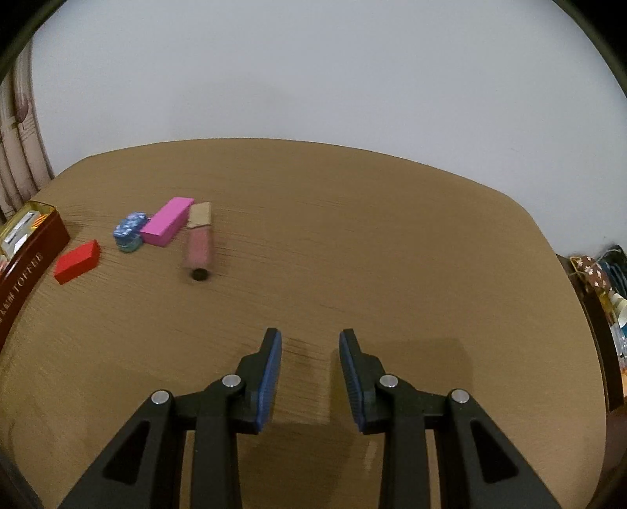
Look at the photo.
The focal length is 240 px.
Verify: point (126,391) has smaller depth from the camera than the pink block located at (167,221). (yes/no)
Yes.
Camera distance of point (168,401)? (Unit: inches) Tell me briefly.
From the lens, point (168,401) is about 2.4 inches away.
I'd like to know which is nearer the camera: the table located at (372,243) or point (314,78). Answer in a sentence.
The nearer to the camera, of the table located at (372,243) and point (314,78), is the table located at (372,243).
